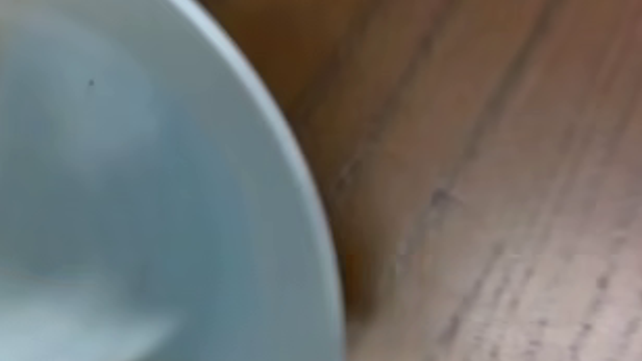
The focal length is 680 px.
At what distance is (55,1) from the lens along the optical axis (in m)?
0.116

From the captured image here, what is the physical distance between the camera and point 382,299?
0.132 m

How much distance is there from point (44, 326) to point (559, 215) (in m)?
0.100

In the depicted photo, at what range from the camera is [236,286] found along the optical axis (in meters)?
0.128

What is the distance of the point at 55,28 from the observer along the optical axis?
0.383ft

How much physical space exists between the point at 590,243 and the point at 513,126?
0.027 m

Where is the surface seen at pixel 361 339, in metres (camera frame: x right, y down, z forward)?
(0.007, 0.031, 0.133)

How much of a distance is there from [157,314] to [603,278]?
0.084 meters

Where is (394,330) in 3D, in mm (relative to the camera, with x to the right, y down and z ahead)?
(14, 29, 133)

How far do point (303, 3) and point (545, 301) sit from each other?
71 mm

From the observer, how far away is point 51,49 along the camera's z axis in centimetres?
11.7

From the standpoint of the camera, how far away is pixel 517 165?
13.1 centimetres

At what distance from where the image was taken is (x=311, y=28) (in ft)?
0.403

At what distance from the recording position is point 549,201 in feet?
0.435

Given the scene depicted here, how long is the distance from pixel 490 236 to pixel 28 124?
0.290 ft

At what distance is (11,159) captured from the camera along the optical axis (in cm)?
12.0

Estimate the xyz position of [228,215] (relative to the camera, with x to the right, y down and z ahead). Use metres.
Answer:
(-0.018, 0.007, 0.126)

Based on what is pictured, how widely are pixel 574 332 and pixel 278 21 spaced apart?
0.081m
